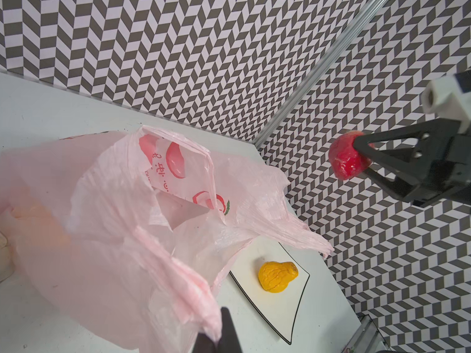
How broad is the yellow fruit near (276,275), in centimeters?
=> Approximately 8 centimeters
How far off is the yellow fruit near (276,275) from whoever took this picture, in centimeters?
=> Approximately 45 centimeters
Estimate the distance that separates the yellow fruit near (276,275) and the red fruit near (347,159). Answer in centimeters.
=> Approximately 27 centimeters
